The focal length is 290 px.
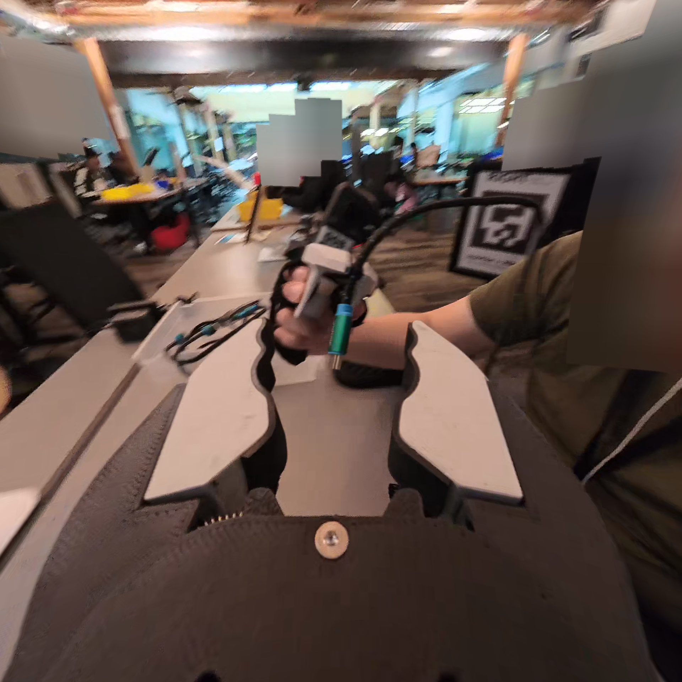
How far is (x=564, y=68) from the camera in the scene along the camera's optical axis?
192.10 inches

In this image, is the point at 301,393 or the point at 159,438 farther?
the point at 301,393

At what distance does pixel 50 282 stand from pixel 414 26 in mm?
6345

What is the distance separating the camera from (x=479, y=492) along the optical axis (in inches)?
2.39

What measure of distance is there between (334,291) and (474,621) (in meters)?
0.24

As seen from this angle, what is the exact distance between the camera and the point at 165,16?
408.1cm

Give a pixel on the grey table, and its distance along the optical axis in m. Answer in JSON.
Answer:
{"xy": [332, 443], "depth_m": 0.416}

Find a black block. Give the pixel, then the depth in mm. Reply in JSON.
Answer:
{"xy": [369, 376], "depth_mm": 504}

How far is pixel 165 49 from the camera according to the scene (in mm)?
4531

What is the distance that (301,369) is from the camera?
0.55 meters

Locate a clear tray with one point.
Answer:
(158, 332)

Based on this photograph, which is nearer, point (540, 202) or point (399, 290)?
point (540, 202)

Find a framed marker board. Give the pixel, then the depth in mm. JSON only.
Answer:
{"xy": [509, 221], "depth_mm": 771}

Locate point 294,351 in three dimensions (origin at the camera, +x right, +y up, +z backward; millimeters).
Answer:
(-48, -10, -294)

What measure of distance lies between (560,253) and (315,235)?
0.32 m

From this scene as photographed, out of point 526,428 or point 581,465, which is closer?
point 526,428

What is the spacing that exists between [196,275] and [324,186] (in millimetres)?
1340

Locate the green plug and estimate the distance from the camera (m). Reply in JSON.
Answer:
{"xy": [341, 332], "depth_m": 0.179}

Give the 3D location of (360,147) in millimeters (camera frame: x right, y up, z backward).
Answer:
(121, 1234, -1822)

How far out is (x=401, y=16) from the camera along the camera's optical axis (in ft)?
14.49

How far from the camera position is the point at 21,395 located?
1536 millimetres

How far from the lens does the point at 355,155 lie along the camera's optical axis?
1.79 metres
